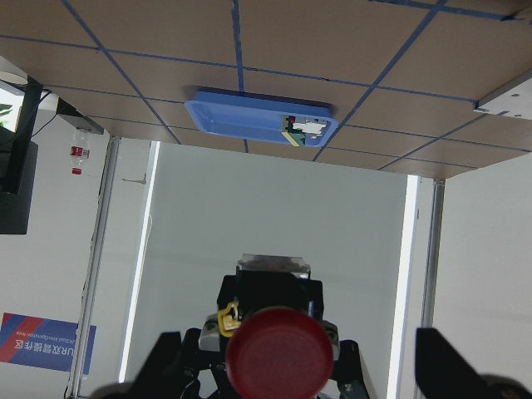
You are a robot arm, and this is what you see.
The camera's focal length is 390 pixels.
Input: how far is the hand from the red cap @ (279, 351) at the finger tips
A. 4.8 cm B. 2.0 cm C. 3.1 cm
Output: C
